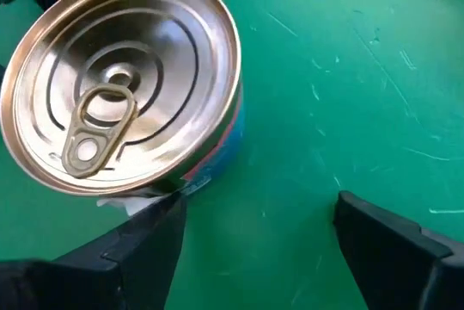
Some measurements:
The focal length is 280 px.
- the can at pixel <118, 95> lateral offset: left by 5.0 centimetres
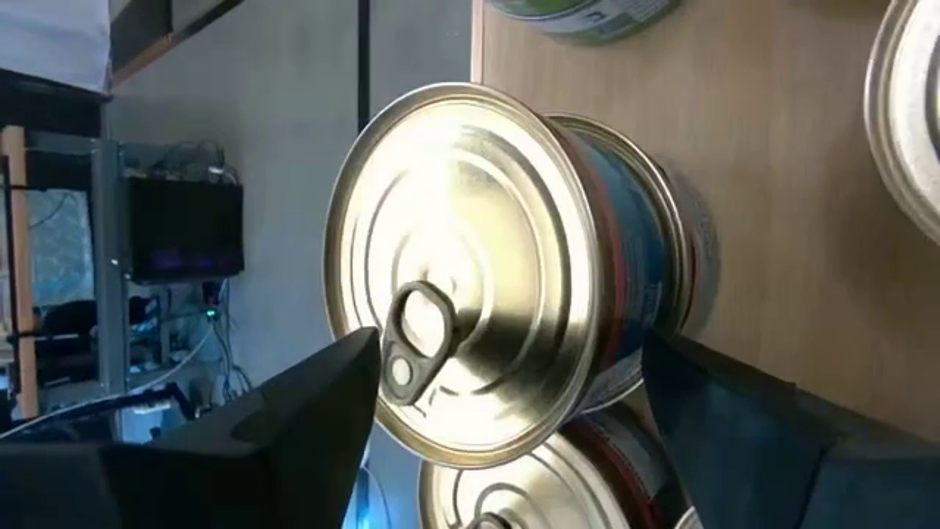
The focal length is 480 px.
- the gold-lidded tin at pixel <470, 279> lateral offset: left by 1.1 centimetres
